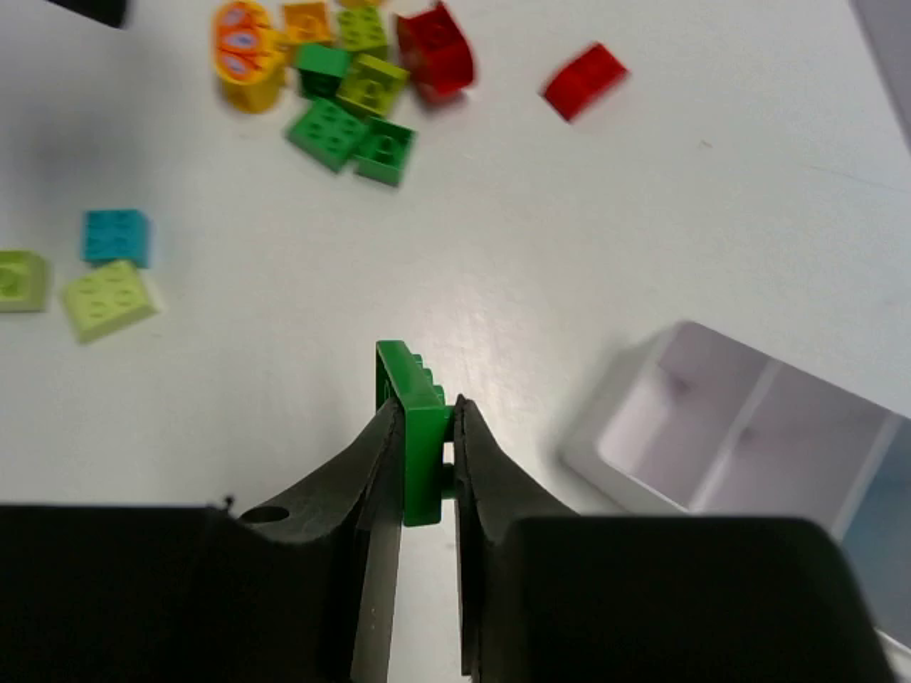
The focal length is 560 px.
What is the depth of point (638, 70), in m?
0.42
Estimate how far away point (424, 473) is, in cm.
12.8
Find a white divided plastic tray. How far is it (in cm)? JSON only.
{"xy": [716, 430], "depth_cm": 33.3}
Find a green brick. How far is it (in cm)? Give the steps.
Position in the image: (23, 269)
Edge pixels: (24, 251), (24, 310)
Apparent size = 310 − 251 = 59 px
Actual size ≈ 3.8 cm
Depth = focal length × actual size / apparent size = 560 × 3.8 / 59 = 36.1 cm
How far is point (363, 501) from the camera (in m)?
0.08
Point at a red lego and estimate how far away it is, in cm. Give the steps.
Position in the image: (595, 70)
Edge pixels: (553, 105), (612, 57)
Apparent size = √((612 − 553)² + (105 − 57)²) = 76 px
Actual size ≈ 5.3 cm
Depth = focal length × actual size / apparent size = 560 × 5.3 / 76 = 39.1 cm
